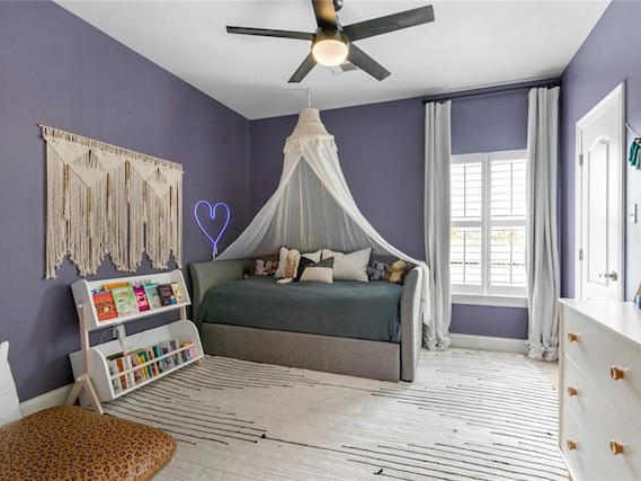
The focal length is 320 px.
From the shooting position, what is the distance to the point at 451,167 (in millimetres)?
3440

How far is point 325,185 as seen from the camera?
3.18 m

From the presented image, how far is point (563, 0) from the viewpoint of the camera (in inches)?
79.8

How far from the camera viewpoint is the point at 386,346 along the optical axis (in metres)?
2.58

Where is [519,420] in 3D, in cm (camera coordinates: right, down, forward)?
(129, 116, 201)

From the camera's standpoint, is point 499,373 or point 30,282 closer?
point 30,282

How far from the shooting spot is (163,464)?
169 cm

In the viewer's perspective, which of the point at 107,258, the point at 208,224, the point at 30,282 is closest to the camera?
the point at 30,282

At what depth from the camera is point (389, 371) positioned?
8.45 feet

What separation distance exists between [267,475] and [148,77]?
3222 mm

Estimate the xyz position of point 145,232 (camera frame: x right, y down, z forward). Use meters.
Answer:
(-1.55, -0.07, 2.92)

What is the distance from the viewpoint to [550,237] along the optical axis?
294 cm

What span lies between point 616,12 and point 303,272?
10.2ft

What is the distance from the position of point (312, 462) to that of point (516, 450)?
1.13 metres

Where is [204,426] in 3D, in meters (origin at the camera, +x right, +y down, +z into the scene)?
(-0.72, 1.17, 2.05)

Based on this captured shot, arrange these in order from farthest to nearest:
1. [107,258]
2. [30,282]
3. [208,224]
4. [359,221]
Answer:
[208,224] → [359,221] → [107,258] → [30,282]

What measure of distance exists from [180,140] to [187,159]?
20 cm

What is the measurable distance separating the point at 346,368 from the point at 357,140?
2588 mm

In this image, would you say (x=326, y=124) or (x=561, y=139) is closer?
(x=561, y=139)

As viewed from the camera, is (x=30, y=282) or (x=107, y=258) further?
(x=107, y=258)

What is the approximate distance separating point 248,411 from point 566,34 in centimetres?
363

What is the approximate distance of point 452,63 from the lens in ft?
9.36

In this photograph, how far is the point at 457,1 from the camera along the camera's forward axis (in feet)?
6.82
